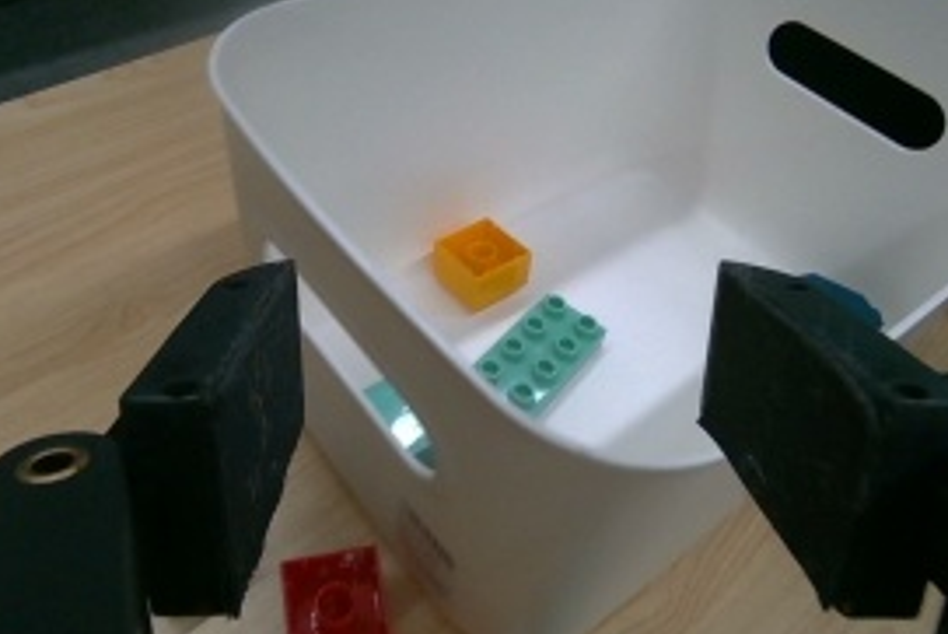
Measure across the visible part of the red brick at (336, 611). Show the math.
Physical span ≈ 3.2 cm
Edges: (288, 621), (387, 601)
Span in the image = √((387 − 288)² + (621 − 601)²) = 101 px
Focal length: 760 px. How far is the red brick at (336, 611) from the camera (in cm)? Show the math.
Distance from the camera = focal length × physical span ÷ span in the image = 760 × 3.2 ÷ 101 = 24.1 cm
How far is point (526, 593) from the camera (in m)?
0.196
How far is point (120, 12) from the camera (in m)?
1.627
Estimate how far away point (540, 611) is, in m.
0.206
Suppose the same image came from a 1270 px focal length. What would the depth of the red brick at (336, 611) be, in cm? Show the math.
Distance from the camera = focal length × physical span ÷ span in the image = 1270 × 3.2 ÷ 101 = 40.2 cm
